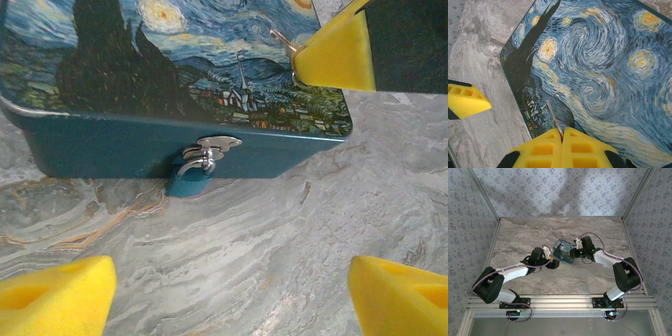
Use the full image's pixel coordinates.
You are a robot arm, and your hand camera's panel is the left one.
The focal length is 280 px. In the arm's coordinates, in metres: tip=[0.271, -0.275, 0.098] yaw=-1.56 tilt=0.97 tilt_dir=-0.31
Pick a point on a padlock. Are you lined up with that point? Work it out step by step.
Padlock: pixel (187, 183)
Where the gripper would land if lowered vertically: (173, 283)
Offset right in the image ≈ -0.002 m
Offset up in the image ≈ 0.053 m
Image right, in the arm's axes = (cos(yaw), sin(yaw)) = (cos(-1.56), sin(-1.56)) = (0.011, -1.000)
Image up, in the arm's axes = (-sin(yaw), cos(yaw)) = (1.000, 0.011)
Move = offset right × image right + offset up × image up = -0.002 × (0.011, -1.000) + 0.053 × (1.000, 0.011) = (0.053, 0.003) m
Target = tip + move = (0.271, -0.275) + (0.053, 0.003) = (0.324, -0.272) m
Distance to move = √(0.053² + 0.003²) = 0.053 m
Lined up (within 0.02 m)? 0.053 ≥ 0.02, so no
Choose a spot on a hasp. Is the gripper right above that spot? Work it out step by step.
Hasp: pixel (213, 144)
Where the gripper would land if lowered vertically: (173, 283)
Offset right in the image ≈ -0.001 m
Offset up in the image ≈ 0.059 m
Image right, in the arm's axes = (cos(yaw), sin(yaw)) = (cos(-1.56), sin(-1.56)) = (0.011, -1.000)
Image up, in the arm's axes = (-sin(yaw), cos(yaw)) = (1.000, 0.011)
Move = offset right × image right + offset up × image up = -0.001 × (0.011, -1.000) + 0.059 × (1.000, 0.011) = (0.059, 0.002) m
Target = tip + move = (0.271, -0.275) + (0.059, 0.002) = (0.330, -0.273) m
Distance to move = √(0.059² + 0.002²) = 0.059 m
Lined up (within 0.02 m)? 0.059 ≥ 0.02, so no
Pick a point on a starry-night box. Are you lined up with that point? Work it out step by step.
Starry-night box: pixel (175, 63)
Where the gripper would land if lowered vertically: (173, 283)
Offset right in the image ≈ -0.026 m
Offset up in the image ≈ 0.088 m
Image right, in the arm's axes = (cos(yaw), sin(yaw)) = (cos(-1.56), sin(-1.56)) = (0.011, -1.000)
Image up, in the arm's axes = (-sin(yaw), cos(yaw)) = (1.000, 0.011)
Move = offset right × image right + offset up × image up = -0.026 × (0.011, -1.000) + 0.088 × (1.000, 0.011) = (0.088, 0.027) m
Target = tip + move = (0.271, -0.275) + (0.088, 0.027) = (0.359, -0.248) m
Distance to move = √(0.088² + 0.027²) = 0.092 m
Lined up (within 0.02 m)? 0.092 ≥ 0.02, so no
